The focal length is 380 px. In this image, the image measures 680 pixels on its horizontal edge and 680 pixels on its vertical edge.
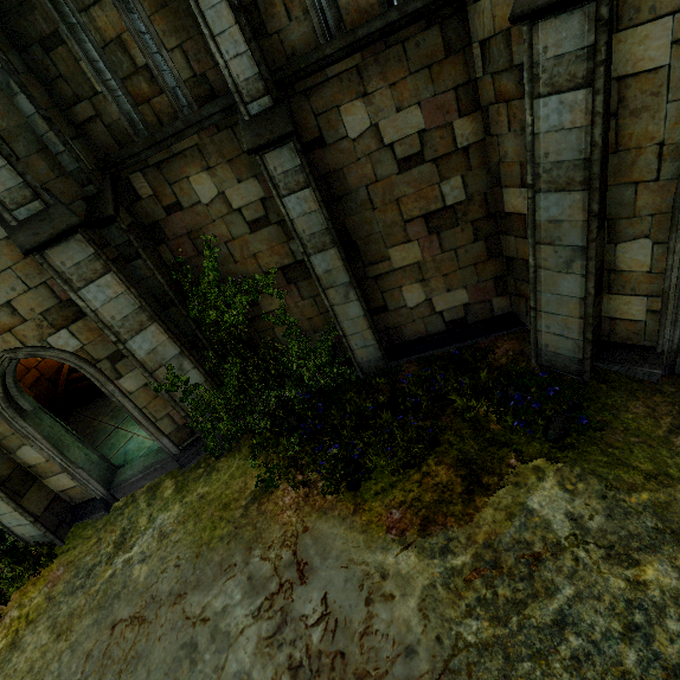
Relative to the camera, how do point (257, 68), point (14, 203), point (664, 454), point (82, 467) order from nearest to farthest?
point (664, 454) → point (257, 68) → point (14, 203) → point (82, 467)

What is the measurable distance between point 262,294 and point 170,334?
6.72 ft

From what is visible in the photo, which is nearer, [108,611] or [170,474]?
[108,611]

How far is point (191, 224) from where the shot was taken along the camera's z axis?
7610 mm

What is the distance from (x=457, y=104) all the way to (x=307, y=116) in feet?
8.18

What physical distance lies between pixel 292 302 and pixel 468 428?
444 centimetres

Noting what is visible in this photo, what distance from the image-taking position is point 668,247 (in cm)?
513

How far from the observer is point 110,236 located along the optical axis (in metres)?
7.29

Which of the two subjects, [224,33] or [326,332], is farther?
[326,332]

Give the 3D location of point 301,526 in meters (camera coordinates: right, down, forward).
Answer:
(-0.65, 3.14, 6.41)

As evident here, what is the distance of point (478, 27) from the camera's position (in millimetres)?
5506

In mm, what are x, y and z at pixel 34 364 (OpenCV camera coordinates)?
(-10870, 864, 13612)

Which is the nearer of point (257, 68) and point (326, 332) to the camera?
point (257, 68)

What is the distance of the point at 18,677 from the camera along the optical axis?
6.36 meters

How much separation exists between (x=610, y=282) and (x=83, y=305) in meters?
8.89

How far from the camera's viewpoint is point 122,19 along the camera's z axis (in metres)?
5.81

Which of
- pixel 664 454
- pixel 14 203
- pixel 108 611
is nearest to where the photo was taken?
pixel 664 454

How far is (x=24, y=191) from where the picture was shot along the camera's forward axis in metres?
6.24

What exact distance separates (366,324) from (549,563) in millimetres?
4949

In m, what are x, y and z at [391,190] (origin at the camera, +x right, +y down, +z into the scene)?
(0.95, -2.76, 6.95)

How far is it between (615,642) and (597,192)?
203 inches

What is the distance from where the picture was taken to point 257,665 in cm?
510

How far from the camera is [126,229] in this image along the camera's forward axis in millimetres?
7168
